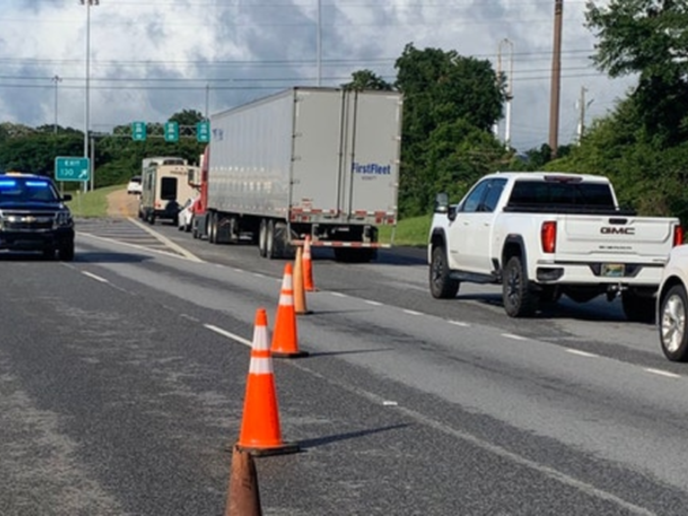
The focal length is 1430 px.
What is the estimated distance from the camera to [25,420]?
34.3 feet

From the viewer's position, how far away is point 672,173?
4634 cm

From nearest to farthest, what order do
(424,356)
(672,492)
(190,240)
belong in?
(672,492) → (424,356) → (190,240)

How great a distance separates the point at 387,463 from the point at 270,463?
0.74 metres

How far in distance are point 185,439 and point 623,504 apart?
3.21 metres

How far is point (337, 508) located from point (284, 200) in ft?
86.7

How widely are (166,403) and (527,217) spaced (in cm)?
897

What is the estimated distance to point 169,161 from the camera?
65.4m

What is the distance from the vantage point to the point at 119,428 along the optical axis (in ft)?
33.3

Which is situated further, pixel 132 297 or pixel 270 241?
pixel 270 241

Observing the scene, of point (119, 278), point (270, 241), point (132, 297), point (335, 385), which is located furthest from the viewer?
point (270, 241)

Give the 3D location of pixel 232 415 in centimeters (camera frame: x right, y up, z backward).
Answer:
(-84, -119, -1078)

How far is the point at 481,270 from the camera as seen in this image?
2113 centimetres

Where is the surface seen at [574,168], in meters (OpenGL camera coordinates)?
(8.55, 3.34, -53.27)

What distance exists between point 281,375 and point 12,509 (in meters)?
5.66

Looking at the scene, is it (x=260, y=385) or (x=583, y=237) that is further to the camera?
(x=583, y=237)

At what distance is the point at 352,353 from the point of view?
1507 cm

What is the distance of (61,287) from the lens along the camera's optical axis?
2344 centimetres

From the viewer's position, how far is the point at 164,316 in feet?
62.0

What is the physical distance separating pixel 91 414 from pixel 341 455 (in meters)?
2.42

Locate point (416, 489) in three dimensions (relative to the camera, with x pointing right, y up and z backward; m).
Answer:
(0.41, -1.33, -8.23)

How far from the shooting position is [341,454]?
9.30 meters

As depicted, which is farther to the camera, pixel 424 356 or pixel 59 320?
pixel 59 320
